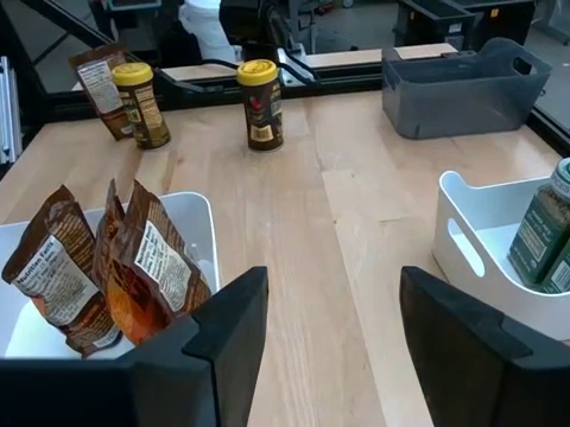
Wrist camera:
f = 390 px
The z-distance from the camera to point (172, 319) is 27.9 centimetres.
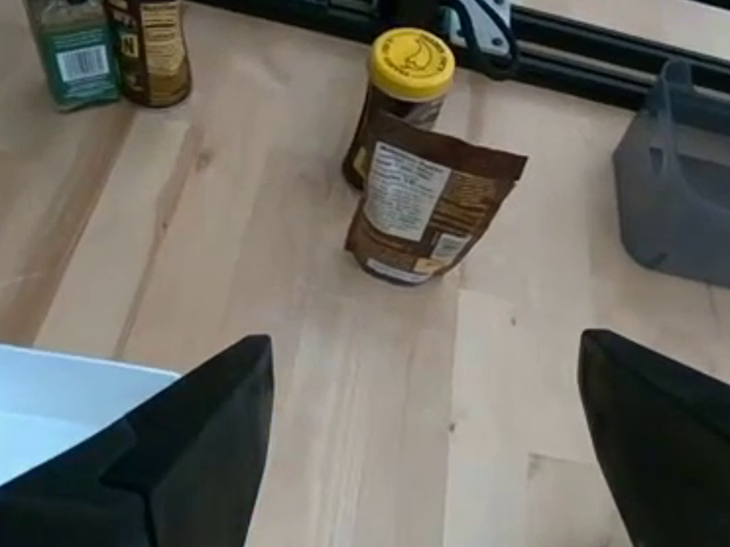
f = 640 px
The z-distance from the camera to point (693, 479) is 7.5 centimetres.
